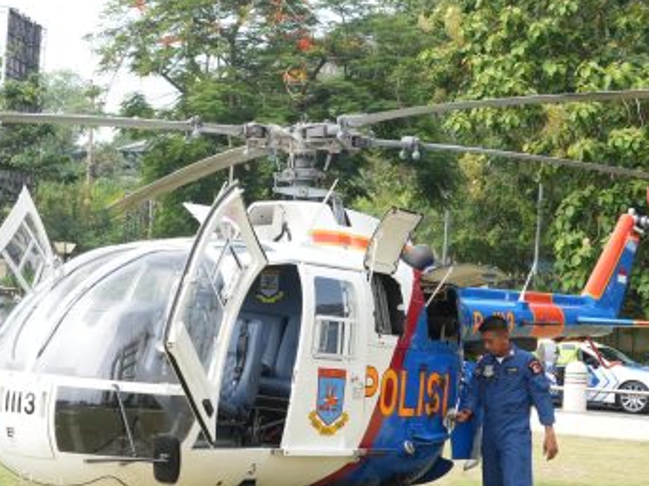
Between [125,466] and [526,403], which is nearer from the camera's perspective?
[125,466]

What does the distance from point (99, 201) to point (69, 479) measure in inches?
1789

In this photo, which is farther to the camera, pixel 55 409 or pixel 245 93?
pixel 245 93

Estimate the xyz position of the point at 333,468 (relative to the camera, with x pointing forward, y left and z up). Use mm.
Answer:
(6971, -51, -1213)

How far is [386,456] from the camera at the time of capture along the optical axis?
7370 mm

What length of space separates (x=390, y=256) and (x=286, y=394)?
986 millimetres

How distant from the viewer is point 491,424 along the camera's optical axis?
7.74m

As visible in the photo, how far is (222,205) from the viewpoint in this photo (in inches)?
230

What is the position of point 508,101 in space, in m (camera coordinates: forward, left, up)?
(6.89, -0.94, 0.73)

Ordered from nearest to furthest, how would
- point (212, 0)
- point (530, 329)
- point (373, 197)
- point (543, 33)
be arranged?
1. point (530, 329)
2. point (543, 33)
3. point (212, 0)
4. point (373, 197)

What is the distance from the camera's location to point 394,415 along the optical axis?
7.36 m

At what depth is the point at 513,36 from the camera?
25.7 m

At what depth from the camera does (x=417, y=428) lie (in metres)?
7.57

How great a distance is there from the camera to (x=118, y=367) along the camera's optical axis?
230 inches

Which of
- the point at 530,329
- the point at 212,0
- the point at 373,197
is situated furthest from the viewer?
the point at 373,197

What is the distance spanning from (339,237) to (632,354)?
26172 mm

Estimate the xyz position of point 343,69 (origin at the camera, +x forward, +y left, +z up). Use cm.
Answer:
(2923, -40, 387)

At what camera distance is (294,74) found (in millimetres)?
28699

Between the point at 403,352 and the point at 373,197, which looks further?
the point at 373,197

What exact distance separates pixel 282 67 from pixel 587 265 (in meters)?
8.20

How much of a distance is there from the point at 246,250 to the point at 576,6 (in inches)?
781

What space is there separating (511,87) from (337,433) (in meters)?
18.9

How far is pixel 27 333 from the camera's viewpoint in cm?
615
